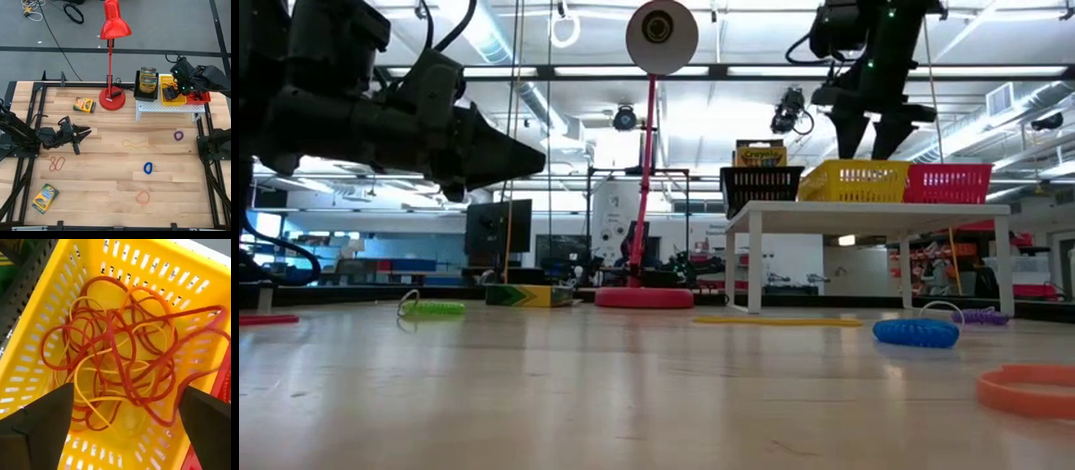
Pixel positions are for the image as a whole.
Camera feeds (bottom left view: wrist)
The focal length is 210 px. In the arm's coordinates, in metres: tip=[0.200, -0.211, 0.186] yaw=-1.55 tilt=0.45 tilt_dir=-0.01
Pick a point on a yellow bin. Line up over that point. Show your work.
Yellow bin: pixel (67, 361)
Where the gripper would land: (123, 386)
Gap right in the picture ~ -0.043 m
Gap up in the picture ~ 0.018 m
Picture right, in the arm's axes = (cos(yaw), sin(yaw)) = (cos(-1.55), sin(-1.55)) = (0.021, -1.000)
Picture up, in the arm's axes = (-sin(yaw), cos(yaw)) = (1.000, 0.021)
Move = gap right * picture right + gap up * picture up = -0.043 * (0.021, -1.000) + 0.018 * (1.000, 0.021) = (0.017, 0.043) m
Target = tip + move = (0.200, -0.211) + (0.017, 0.043) = (0.217, -0.168) m
Length of the move = sqrt(0.017**2 + 0.043**2) = 0.046 m
Already lined up (within 0.02 m)? 0.046 >= 0.02, so no
